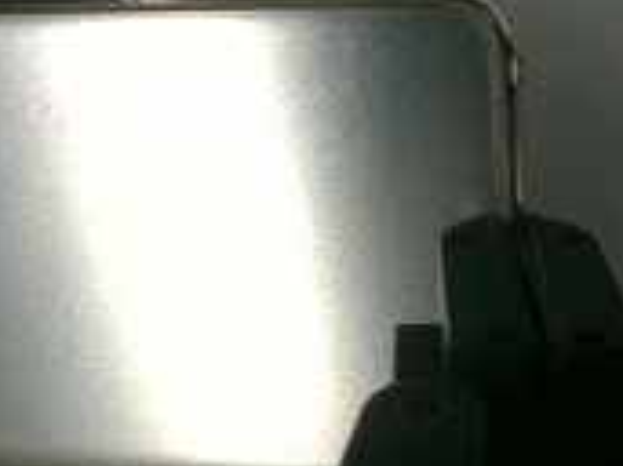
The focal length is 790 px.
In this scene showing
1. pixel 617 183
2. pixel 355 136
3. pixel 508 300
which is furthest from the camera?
pixel 617 183

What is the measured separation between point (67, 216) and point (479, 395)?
7.0cm

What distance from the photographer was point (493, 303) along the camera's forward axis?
3.24 inches

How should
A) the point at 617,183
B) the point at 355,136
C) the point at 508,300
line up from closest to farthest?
1. the point at 508,300
2. the point at 355,136
3. the point at 617,183

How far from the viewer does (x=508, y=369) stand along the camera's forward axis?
0.074 m

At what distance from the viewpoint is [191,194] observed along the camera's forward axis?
113 mm

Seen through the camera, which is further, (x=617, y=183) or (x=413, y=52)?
(x=617, y=183)

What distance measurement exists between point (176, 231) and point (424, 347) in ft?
0.141

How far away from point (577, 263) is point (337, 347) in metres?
0.040

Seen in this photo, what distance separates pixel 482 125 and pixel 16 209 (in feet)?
0.226

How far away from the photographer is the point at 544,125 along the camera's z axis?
0.141m

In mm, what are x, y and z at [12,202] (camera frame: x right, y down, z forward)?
(-42, -5, 123)

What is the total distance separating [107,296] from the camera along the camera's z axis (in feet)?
0.404

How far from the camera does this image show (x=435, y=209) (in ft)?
0.339

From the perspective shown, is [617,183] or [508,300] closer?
[508,300]

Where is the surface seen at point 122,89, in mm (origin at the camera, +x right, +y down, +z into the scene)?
(-24, -19, 110)

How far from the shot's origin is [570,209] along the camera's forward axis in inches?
5.54

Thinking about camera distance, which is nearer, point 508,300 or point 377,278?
point 508,300

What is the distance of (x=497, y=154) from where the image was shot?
0.323ft

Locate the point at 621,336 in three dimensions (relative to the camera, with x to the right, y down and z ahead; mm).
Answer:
(30, 10, 74)

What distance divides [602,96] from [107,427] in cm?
10.0

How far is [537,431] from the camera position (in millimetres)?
76
